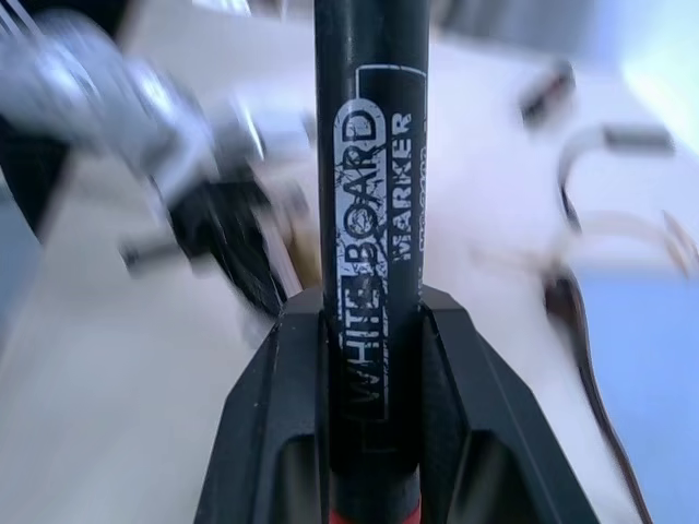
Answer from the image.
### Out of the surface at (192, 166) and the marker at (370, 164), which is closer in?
the marker at (370, 164)

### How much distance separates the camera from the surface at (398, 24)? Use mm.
64 millimetres

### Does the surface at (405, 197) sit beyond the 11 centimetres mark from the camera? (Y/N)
N

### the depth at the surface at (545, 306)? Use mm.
366 millimetres

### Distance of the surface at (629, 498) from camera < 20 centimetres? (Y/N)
N

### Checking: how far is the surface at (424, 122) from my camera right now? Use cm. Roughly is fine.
7 centimetres

